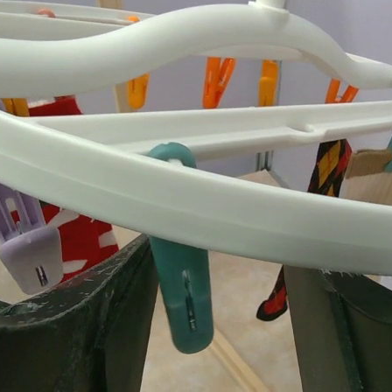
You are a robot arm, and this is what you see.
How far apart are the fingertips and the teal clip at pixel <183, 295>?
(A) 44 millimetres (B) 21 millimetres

(A) 44 millimetres

